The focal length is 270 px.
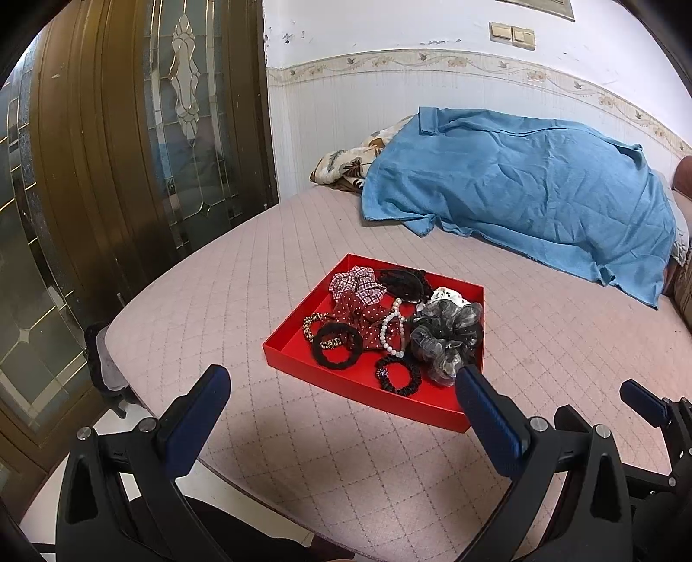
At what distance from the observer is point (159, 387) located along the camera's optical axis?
0.28m

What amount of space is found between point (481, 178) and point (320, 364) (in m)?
0.59

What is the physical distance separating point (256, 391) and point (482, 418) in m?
0.25

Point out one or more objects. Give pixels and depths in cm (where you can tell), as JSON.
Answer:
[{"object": "quilted bed", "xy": [242, 277], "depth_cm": 47.0}, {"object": "pearl bracelet", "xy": [392, 324]}]

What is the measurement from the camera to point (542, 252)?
0.52 m

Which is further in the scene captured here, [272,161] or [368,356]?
[272,161]

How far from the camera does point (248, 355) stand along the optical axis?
0.32 meters

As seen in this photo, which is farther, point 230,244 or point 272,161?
point 272,161

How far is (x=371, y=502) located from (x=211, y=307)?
0.36m

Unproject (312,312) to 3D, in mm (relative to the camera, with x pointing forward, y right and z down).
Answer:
(372, -44, 32)

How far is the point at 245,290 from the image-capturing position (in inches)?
17.14

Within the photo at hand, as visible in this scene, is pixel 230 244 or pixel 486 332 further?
pixel 230 244

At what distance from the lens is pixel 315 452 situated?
8.64 inches

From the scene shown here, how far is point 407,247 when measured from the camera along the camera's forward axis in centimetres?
55.6

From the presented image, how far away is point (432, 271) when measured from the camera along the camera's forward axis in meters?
0.48

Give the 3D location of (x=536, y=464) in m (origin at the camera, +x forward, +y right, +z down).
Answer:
(0.044, 0.050, 0.046)

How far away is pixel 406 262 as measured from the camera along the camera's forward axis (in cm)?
50.1

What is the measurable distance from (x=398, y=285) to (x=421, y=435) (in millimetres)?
226
